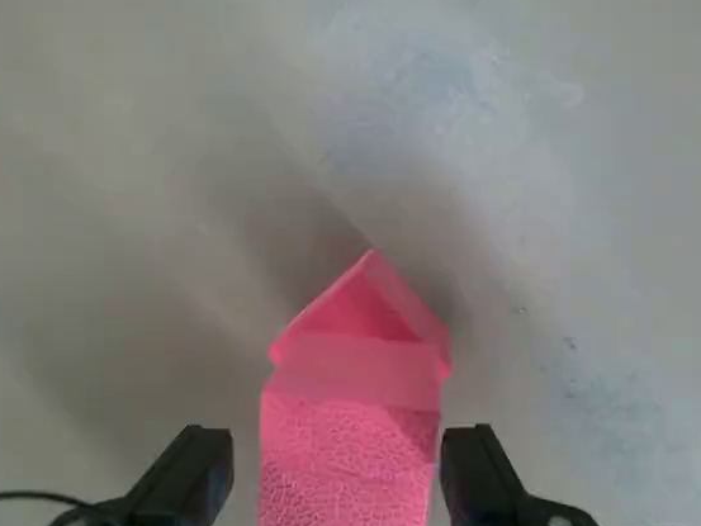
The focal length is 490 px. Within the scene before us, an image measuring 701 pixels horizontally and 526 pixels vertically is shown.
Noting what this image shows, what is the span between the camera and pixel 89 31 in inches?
10.41

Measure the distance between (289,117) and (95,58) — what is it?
0.11 metres

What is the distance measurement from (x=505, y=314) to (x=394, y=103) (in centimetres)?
12.6

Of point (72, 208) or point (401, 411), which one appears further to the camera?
point (72, 208)

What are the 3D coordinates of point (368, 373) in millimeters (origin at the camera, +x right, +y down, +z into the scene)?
(7, 41, 179)

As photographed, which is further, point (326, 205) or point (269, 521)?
point (326, 205)

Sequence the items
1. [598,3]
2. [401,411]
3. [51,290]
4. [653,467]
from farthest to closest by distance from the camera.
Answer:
[51,290] > [653,467] > [598,3] > [401,411]

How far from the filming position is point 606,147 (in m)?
0.24

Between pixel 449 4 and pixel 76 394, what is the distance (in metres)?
0.31

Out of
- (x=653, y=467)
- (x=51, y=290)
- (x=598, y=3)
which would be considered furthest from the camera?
(x=51, y=290)

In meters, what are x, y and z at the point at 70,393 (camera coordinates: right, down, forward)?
(-0.177, 0.083, 0.312)

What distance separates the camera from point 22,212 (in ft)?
0.95

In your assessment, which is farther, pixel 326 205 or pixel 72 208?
pixel 72 208

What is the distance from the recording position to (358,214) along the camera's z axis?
264 millimetres

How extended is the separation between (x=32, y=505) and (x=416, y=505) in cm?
31.1

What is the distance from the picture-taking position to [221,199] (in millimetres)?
273

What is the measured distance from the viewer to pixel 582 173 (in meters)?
0.24

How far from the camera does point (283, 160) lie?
26.4cm

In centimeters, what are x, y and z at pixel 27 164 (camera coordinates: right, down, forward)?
(-18.2, -5.6, 28.4)

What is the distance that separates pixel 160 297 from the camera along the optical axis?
29.0 centimetres

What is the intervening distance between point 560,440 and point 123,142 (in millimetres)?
297

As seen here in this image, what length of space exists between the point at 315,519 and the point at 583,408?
179 mm

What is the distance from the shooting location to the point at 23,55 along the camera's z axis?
27.2 centimetres
